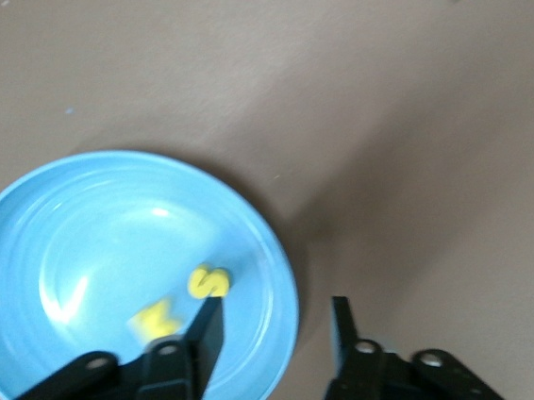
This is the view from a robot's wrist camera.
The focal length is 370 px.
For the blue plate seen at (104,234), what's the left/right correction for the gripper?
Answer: 11.1 cm left
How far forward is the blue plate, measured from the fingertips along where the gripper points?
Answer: 6.3 cm
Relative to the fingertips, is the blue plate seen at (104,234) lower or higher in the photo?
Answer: higher
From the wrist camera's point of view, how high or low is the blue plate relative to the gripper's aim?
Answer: 2.2 cm up
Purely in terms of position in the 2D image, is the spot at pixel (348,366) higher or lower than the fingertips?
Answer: lower
